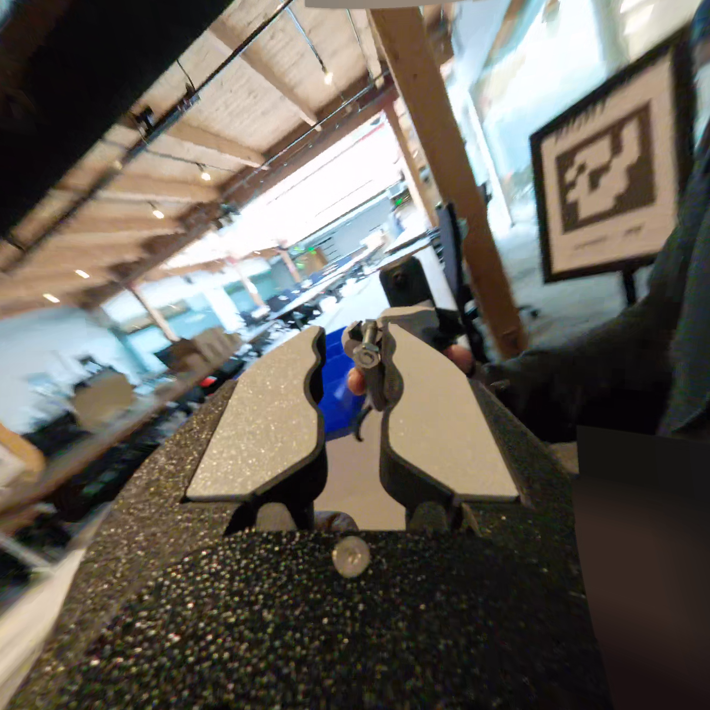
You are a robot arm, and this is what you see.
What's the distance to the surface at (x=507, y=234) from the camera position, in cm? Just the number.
498.4
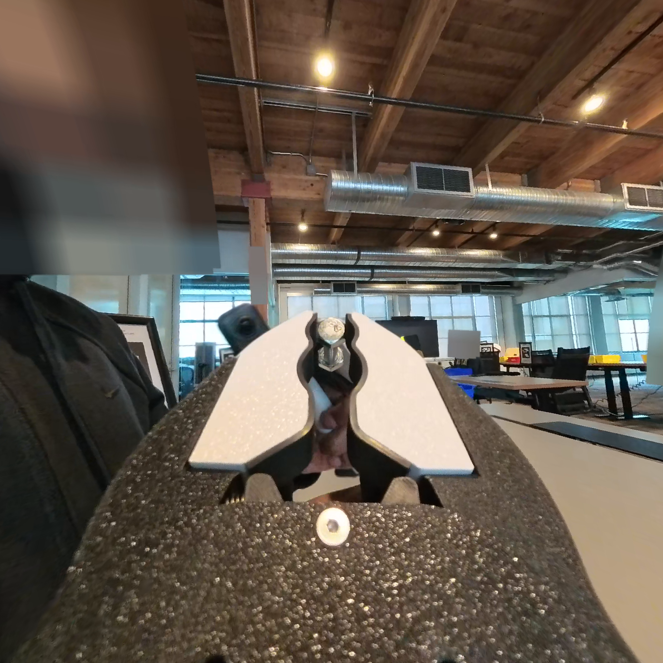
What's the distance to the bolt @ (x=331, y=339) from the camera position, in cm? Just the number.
13.3
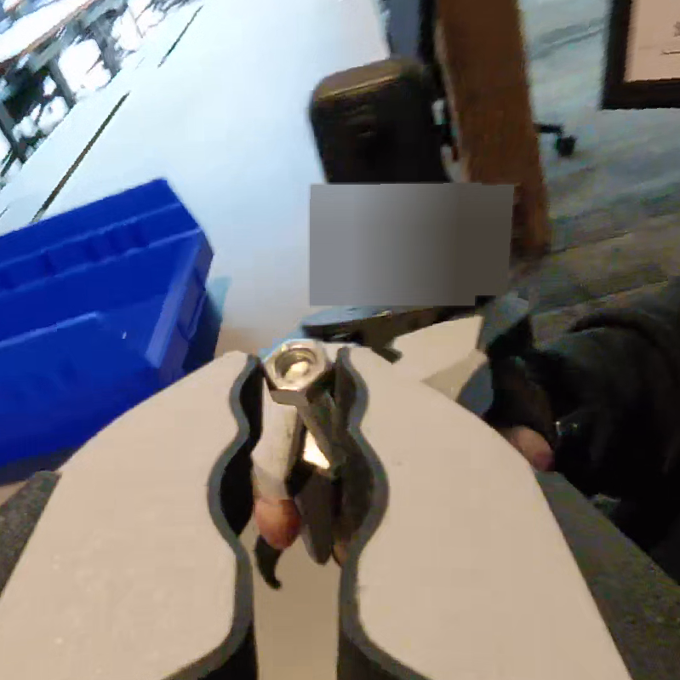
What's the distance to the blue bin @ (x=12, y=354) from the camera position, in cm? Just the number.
42.8
